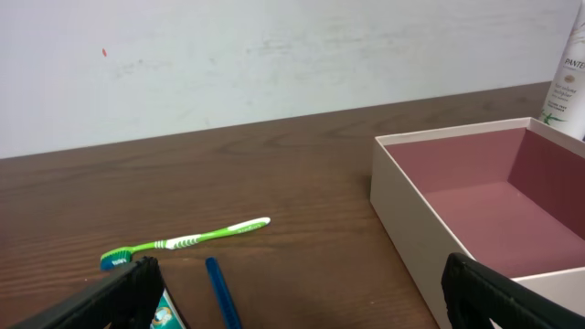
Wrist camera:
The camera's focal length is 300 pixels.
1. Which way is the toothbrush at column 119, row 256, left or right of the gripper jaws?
left
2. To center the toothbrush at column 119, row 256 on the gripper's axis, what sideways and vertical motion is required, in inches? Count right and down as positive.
(-7.4, 6.1)
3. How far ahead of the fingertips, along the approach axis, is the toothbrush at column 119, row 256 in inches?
6.7
